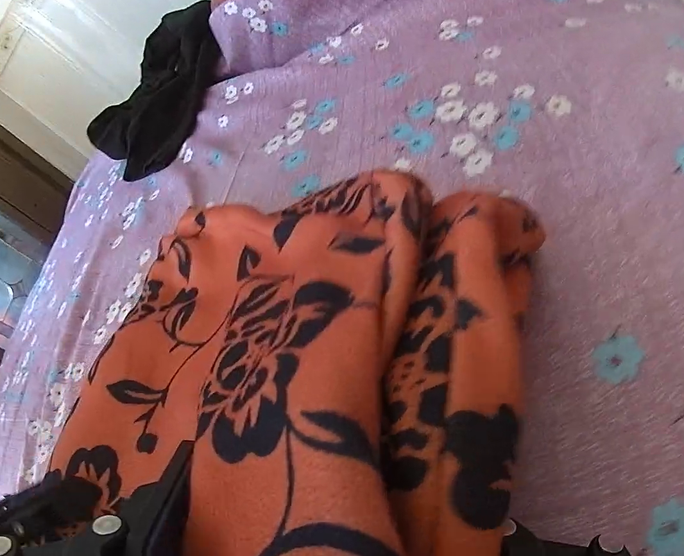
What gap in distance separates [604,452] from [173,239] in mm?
264

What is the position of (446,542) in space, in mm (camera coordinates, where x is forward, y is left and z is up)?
(64, -23, -51)

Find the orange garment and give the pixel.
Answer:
[292, 404]

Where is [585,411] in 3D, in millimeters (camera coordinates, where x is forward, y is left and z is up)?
(119, -91, -44)

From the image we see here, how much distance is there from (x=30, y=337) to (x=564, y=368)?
2.229 feet

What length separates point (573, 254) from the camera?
6.23 inches

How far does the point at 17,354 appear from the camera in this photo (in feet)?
1.58

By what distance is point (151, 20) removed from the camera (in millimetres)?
1361

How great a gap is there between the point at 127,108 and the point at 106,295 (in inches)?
14.39

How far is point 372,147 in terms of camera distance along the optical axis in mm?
278

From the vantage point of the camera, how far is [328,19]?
0.45 meters

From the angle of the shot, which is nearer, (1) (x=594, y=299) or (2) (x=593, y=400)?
(2) (x=593, y=400)

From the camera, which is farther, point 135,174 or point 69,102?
point 69,102

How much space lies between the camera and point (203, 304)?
0.20 meters

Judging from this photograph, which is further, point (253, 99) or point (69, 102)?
point (69, 102)

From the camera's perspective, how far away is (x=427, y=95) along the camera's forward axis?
0.29 m

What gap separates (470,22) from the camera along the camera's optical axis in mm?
336

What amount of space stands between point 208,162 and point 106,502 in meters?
0.38
